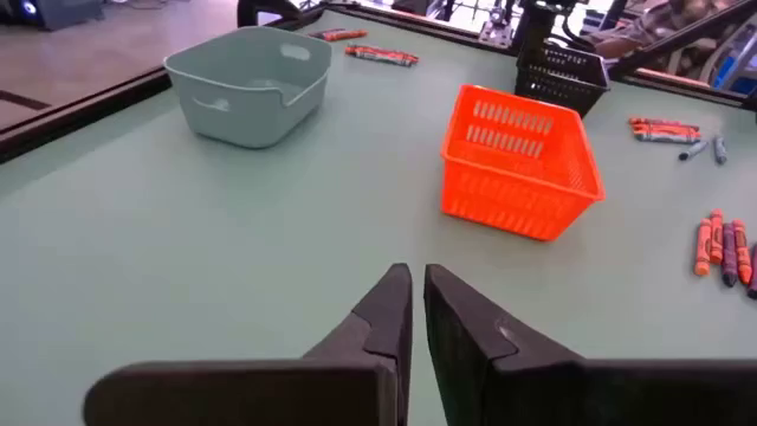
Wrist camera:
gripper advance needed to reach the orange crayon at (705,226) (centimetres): 24
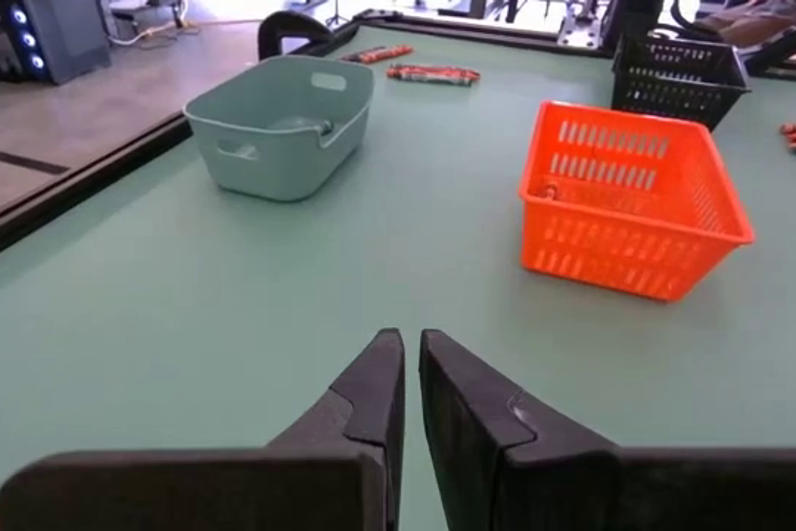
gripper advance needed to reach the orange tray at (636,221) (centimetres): 16
